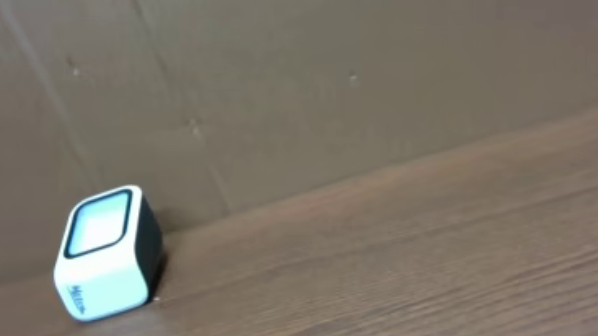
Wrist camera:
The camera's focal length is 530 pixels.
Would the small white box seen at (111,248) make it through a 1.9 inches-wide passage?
No
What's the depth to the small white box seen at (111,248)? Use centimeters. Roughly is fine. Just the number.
52
